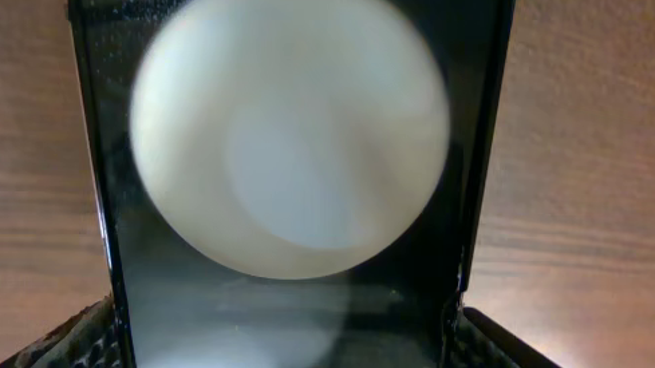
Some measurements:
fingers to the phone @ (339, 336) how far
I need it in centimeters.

1.1 cm

